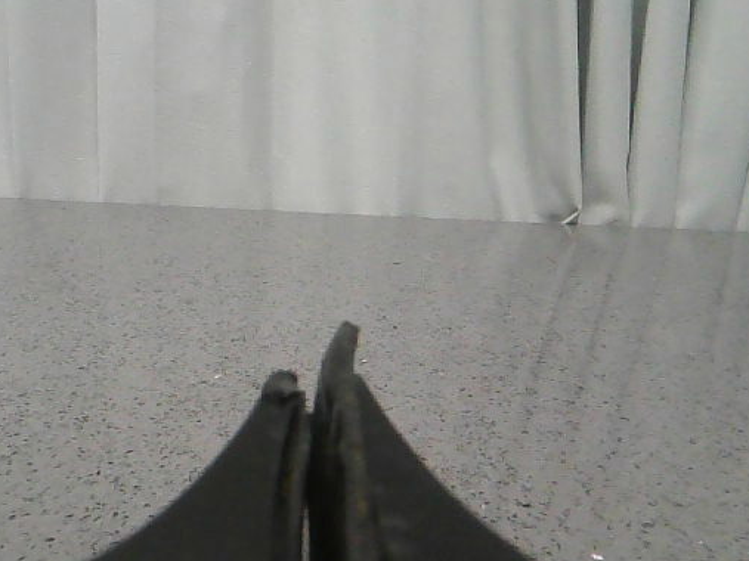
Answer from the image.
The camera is 17.4 centimetres above the table.
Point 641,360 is 0.0 centimetres above the table.
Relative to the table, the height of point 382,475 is 12.9 centimetres.
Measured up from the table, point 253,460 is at 12.9 centimetres.
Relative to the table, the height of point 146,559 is 13.2 centimetres.
